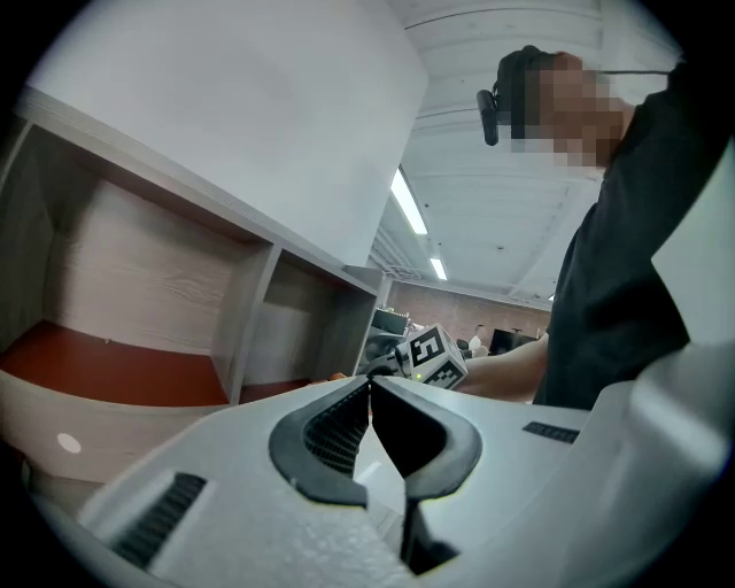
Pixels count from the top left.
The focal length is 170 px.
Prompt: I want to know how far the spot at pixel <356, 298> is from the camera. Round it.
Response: 42 cm

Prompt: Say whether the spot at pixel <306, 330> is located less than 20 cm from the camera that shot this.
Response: No

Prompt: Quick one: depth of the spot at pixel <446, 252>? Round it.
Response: 348 cm

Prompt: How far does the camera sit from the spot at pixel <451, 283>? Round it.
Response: 452 cm

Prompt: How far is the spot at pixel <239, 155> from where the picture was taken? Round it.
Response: 20 cm

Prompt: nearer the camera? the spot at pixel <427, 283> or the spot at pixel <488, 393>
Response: The spot at pixel <488, 393>

